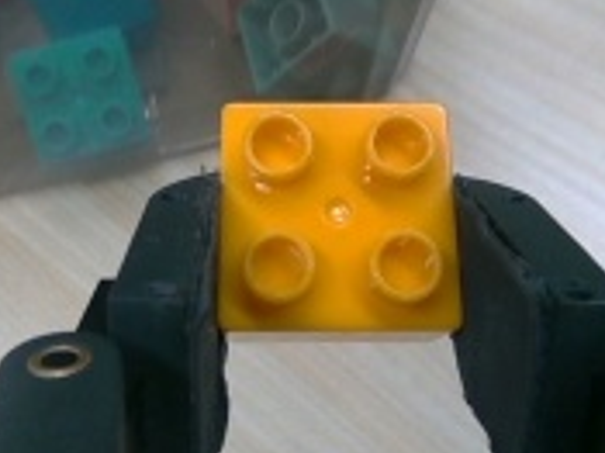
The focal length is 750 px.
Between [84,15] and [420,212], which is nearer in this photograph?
[420,212]

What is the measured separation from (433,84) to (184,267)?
0.570 feet

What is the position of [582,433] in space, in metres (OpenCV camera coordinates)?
(0.027, 0.020, 0.076)

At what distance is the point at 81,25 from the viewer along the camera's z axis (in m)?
0.148

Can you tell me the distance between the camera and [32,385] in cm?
6.5

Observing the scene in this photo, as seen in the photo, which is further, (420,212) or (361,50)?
(361,50)

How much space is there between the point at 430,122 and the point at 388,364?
114 mm

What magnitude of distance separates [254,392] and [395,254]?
11.5 centimetres

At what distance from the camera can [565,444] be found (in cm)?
7.6

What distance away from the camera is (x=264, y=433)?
197mm

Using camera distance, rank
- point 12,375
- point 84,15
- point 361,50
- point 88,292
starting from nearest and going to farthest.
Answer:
1. point 12,375
2. point 84,15
3. point 361,50
4. point 88,292

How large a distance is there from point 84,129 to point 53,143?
0.033ft

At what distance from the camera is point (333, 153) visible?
0.102 meters

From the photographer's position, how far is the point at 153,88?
0.595 feet

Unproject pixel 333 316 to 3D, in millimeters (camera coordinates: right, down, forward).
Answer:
(4, 11, 95)

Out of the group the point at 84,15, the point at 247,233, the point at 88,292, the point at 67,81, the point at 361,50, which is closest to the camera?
the point at 247,233

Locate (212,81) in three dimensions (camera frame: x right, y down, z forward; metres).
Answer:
(-0.023, -0.037, 0.186)

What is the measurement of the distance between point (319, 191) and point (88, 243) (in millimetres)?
134

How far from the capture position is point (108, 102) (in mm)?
183

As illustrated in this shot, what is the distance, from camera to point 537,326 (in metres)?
0.073

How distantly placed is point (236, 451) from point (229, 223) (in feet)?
0.373

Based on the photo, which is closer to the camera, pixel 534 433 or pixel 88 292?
pixel 534 433

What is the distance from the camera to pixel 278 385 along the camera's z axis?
20.2 centimetres
